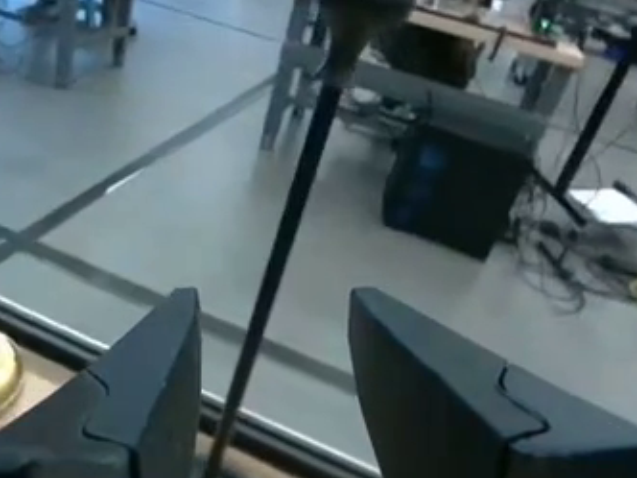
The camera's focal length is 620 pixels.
Operator: Find the distance between the surface at (58, 206) and the camera. (in meters)
Robot: It's 2.25 meters away.
Operator: I'd like the distance from the camera to the surface at (442, 344). (in meters)
Robot: 0.08 meters from the camera.
Operator: Depth ordering question: the surface at (119, 204) in front of the surface at (258, 455) relative to the camera? Write 1 for yes and 0 for no.
Robot: 0
Operator: the depth at the surface at (275, 217) in meters?
Robot: 2.64 meters, roughly.
Operator: In the actual world, the surface at (275, 217) is how far from the surface at (58, 206) in meters?
Robot: The distance is about 0.89 meters.
Operator: I need to know which is nearer the camera, the surface at (472, 141) or the surface at (236, 162).
Robot: The surface at (472, 141) is closest.
Operator: How far apart, point to point, are the surface at (442, 344) and the surface at (258, 455) in meters?
Robot: Somewhere around 0.42 meters.
